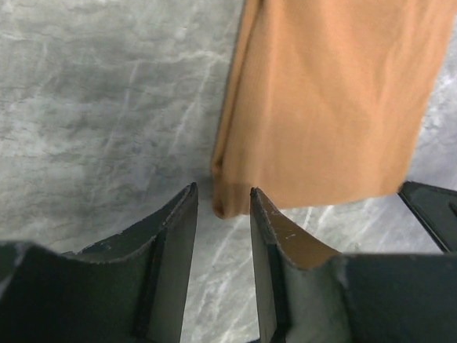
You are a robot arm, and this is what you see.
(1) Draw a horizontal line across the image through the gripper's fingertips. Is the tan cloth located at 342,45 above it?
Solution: Yes.
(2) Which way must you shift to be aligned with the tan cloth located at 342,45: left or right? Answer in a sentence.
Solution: The lateral correction needed for the tan cloth located at 342,45 is to the right.
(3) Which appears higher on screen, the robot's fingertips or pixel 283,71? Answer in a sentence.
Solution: In the photo, pixel 283,71 appears higher than the robot's fingertips.
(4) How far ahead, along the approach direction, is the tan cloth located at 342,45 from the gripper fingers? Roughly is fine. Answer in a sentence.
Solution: Along the tool axis, the tan cloth located at 342,45 sits beyond the tool tip by 9 cm.
